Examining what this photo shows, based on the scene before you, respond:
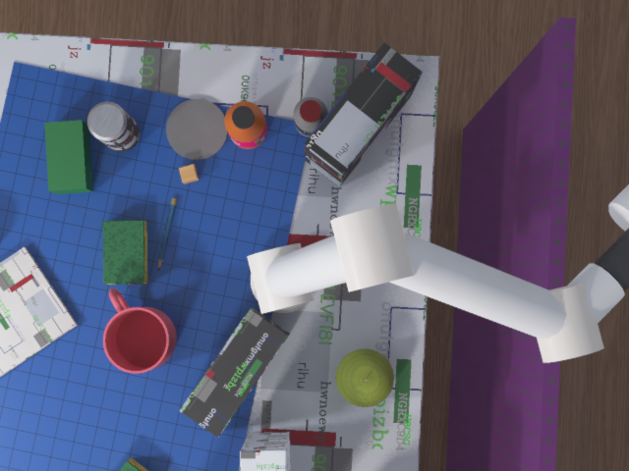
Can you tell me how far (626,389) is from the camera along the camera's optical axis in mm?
2565

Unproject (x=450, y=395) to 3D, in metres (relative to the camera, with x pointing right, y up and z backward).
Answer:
(0.280, -0.330, -2.546)

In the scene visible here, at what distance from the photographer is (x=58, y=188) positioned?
5.673 feet

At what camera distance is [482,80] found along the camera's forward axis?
2.598 m

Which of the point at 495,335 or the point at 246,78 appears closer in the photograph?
the point at 246,78

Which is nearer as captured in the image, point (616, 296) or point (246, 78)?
point (616, 296)

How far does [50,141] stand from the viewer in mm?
1732

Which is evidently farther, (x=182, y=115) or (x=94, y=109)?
(x=182, y=115)

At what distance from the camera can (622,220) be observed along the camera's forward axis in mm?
1453

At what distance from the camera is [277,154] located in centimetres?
178.6

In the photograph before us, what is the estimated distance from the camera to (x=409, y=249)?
50.40 inches

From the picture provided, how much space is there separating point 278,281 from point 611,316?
48.70 inches

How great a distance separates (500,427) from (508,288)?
56.6 centimetres

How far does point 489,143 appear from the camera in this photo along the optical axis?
2.157 m

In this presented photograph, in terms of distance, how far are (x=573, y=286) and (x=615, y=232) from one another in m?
1.226

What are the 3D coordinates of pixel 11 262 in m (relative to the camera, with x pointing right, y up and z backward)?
(-0.432, -0.039, -1.766)

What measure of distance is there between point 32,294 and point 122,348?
14.9 cm
